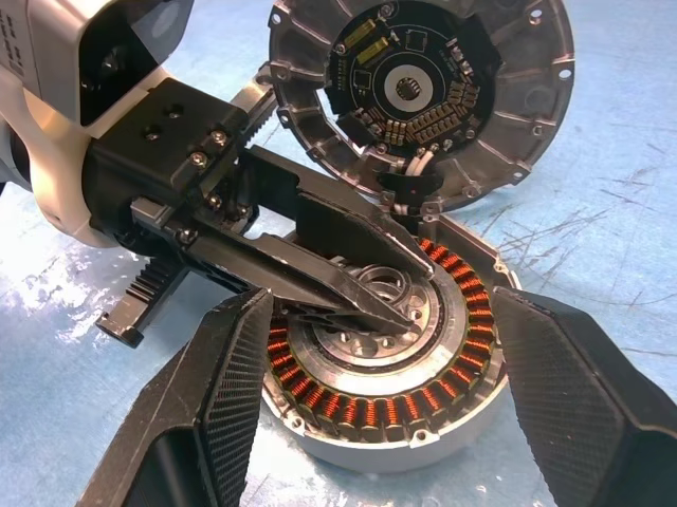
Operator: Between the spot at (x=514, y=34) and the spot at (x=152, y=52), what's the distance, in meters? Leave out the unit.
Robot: 0.100
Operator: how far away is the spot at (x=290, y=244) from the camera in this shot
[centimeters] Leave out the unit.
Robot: 12.6
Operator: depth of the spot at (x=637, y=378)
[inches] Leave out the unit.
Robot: 2.5
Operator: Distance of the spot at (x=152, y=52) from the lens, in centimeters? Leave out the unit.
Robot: 12.0
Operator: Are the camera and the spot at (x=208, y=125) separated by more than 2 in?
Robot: Yes
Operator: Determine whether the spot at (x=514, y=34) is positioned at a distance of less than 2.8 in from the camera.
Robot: No
